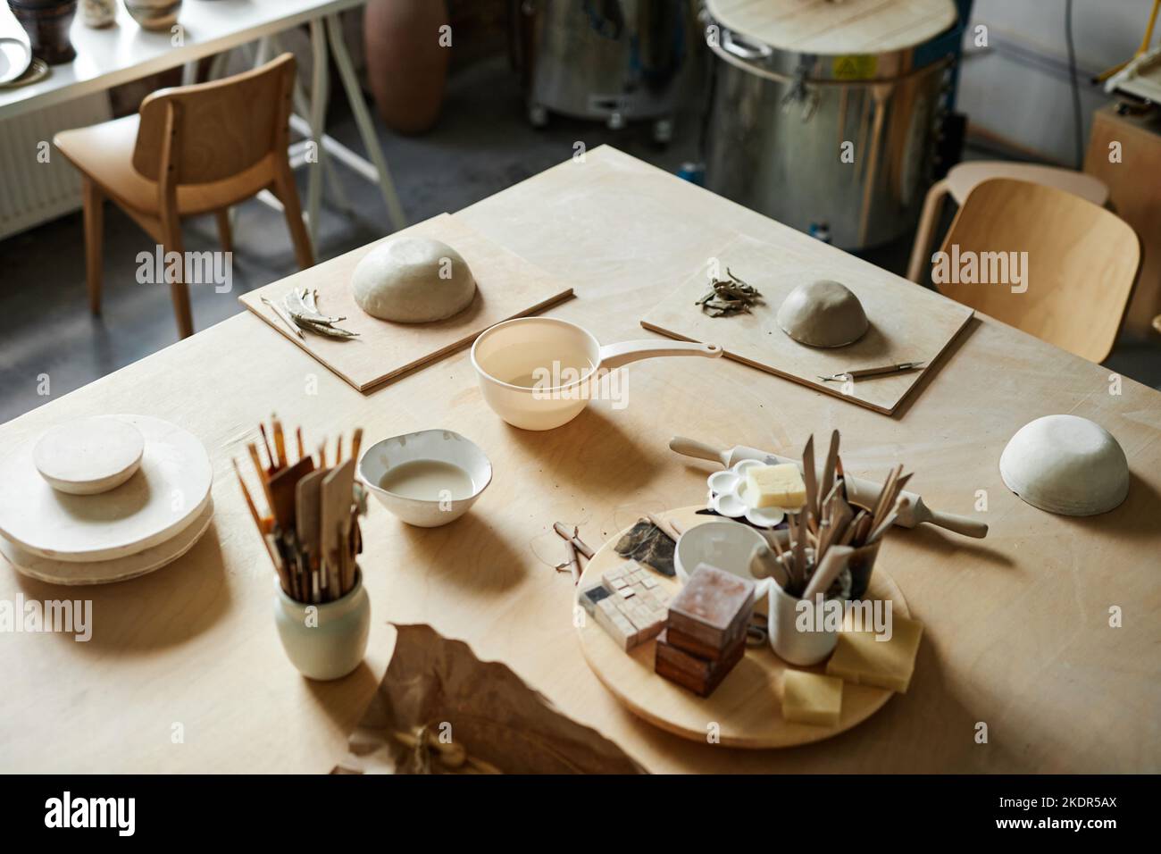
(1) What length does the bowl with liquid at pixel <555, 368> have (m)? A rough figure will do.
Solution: Around 0.3 m
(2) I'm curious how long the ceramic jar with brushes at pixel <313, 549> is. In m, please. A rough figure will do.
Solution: Around 0.3 m
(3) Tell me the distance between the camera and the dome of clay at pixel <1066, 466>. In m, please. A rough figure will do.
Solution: Around 2.1 m
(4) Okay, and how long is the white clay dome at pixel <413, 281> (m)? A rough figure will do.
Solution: Around 0.2 m
